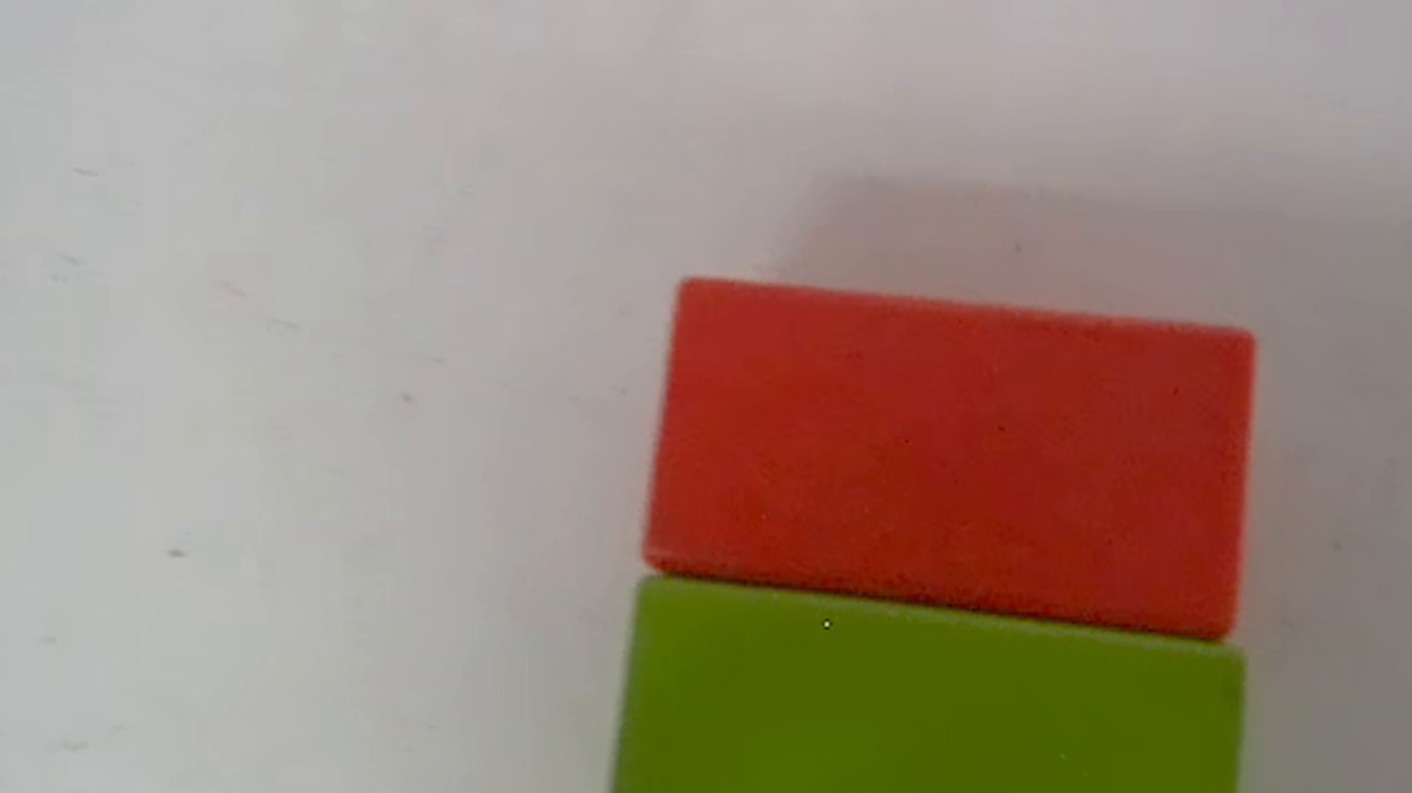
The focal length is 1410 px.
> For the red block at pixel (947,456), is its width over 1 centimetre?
yes
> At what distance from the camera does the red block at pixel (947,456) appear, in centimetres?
14.2 centimetres
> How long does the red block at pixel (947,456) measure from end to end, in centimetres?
5.8 centimetres
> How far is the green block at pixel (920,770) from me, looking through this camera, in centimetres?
13.7 centimetres
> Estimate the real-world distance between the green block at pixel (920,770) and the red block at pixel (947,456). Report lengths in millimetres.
29 millimetres
